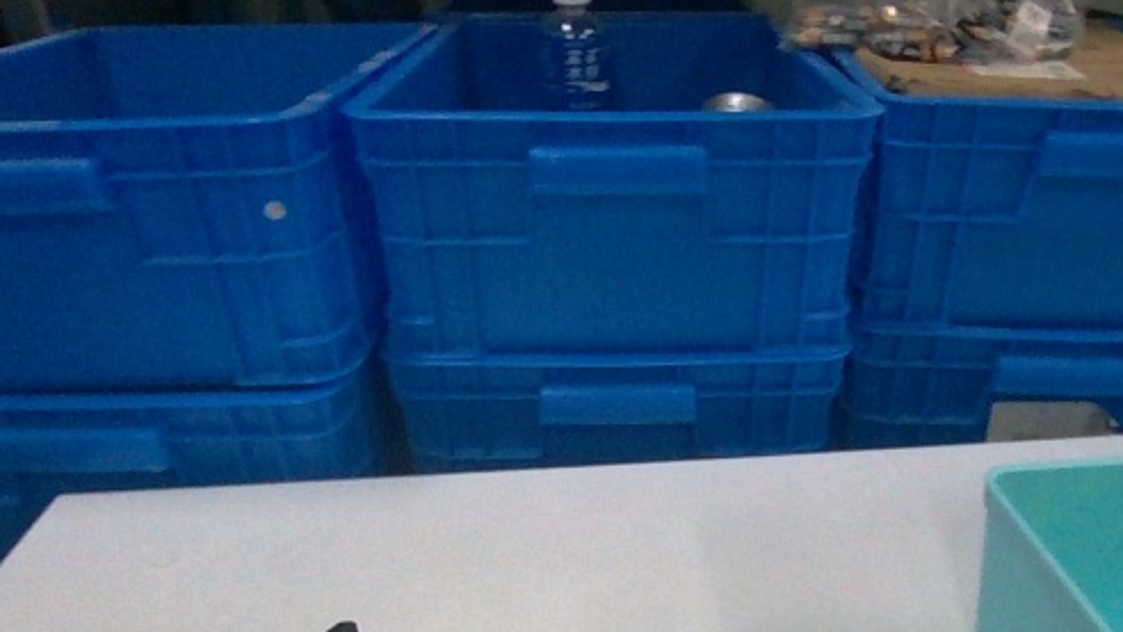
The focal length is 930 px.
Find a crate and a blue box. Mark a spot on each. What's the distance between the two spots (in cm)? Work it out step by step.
Crate: pixel (660, 222), depth ≈ 56.5 cm
Blue box: pixel (1096, 215), depth ≈ 61.5 cm
Difference across the image ≈ 29.2 cm
Depth difference = 61.5 - 56.5 = 5.0 cm
Total distance = √(difference across the image² + depth difference²) = √(29.2² + 5.0²) = 29.6 cm
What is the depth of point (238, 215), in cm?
50.3
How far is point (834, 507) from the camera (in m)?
0.552
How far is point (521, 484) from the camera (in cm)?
56.8
